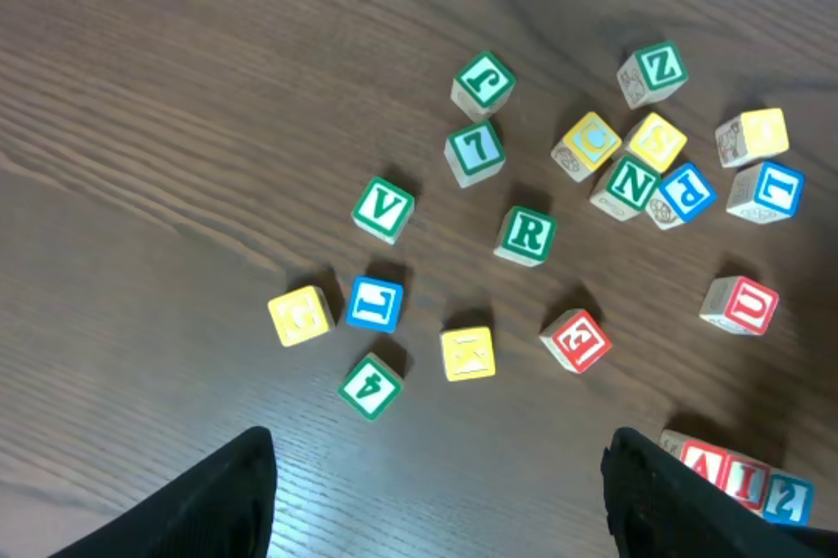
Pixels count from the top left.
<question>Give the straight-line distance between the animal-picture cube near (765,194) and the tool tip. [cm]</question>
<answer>33.4 centimetres.</answer>
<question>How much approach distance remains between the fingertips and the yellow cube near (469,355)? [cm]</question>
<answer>19.1 centimetres.</answer>
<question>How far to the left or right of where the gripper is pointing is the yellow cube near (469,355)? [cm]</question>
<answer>2.1 centimetres right.</answer>
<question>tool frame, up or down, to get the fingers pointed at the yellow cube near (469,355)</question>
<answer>Down.</answer>
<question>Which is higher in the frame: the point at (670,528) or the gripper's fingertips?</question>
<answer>The gripper's fingertips.</answer>
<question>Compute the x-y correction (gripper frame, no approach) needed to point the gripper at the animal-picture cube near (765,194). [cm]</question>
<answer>21.8 centimetres right, 2.3 centimetres down.</answer>
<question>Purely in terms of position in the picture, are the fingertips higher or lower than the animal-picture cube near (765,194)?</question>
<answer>Lower.</answer>
